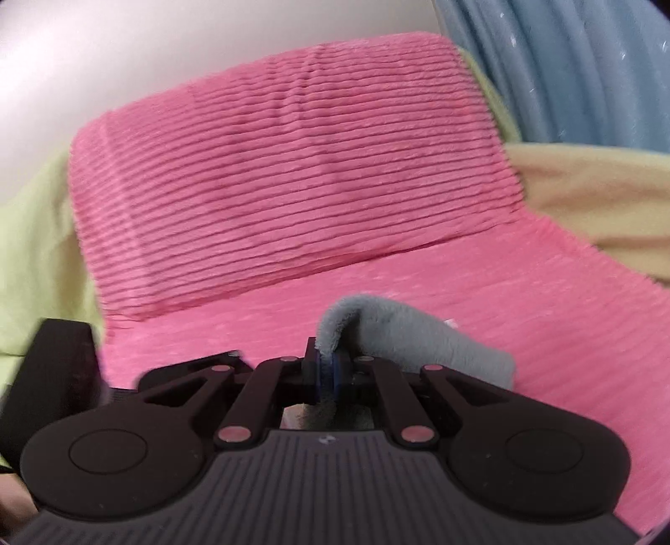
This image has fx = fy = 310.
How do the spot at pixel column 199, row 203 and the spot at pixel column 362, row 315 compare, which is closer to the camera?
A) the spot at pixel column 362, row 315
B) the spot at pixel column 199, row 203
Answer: A
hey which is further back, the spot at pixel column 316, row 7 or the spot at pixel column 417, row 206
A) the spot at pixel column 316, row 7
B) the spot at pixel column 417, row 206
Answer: A
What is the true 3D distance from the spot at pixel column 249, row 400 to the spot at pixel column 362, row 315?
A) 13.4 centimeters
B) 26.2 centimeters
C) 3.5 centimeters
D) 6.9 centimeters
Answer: D
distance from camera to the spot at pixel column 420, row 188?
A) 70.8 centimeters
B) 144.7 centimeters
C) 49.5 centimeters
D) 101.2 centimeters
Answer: C
